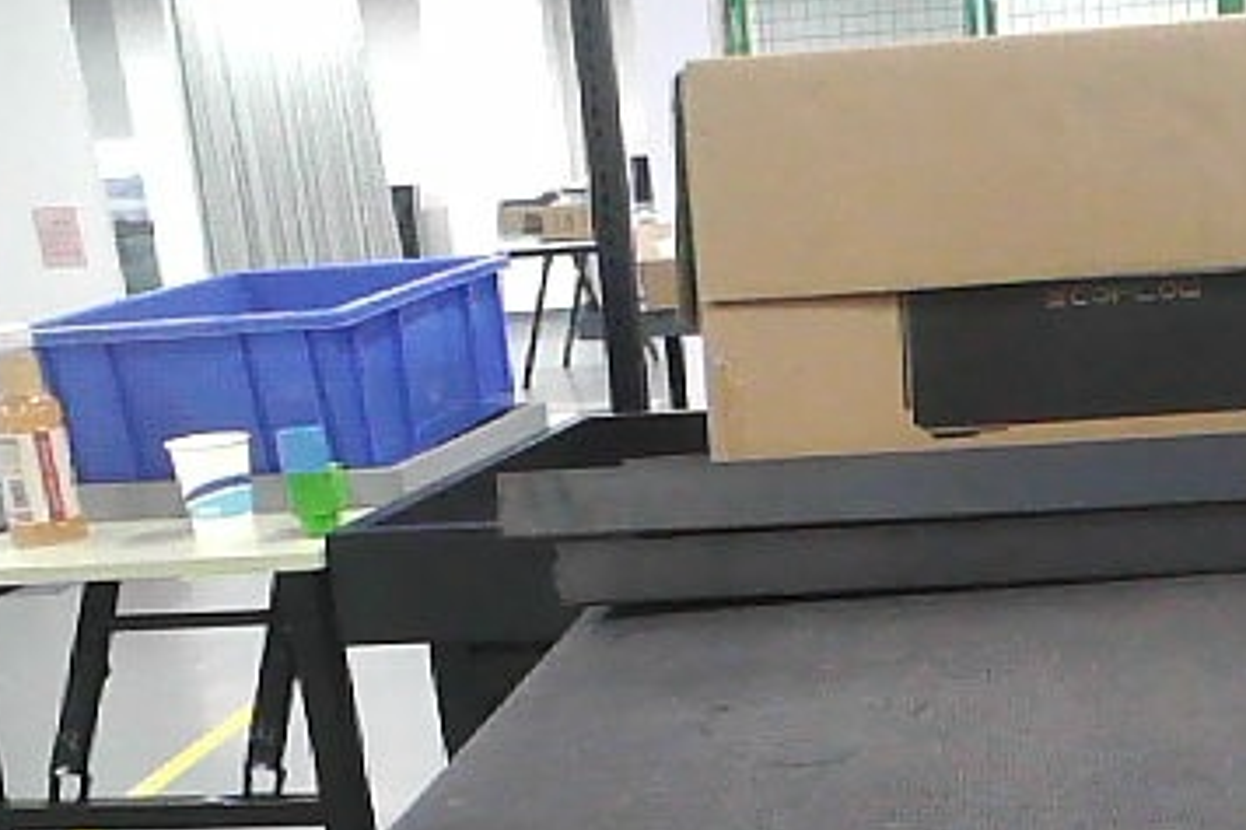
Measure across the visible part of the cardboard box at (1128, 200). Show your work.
Actual size: about 21.3 cm
Endpoints: (1116, 30), (1145, 435)
Apparent size = sqrt((1145 - 1116)^2 + (435 - 30)^2) = 406 px
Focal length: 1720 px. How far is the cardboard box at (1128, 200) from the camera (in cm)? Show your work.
Distance = focal length * actual size / apparent size = 1720 * 21.3 / 406 = 90.2 cm
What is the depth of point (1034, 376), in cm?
94.5
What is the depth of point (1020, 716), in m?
0.746
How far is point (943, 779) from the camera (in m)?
0.681
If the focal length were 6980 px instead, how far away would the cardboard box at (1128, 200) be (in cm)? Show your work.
Distance = focal length * actual size / apparent size = 6980 * 21.3 / 406 = 366.2 cm
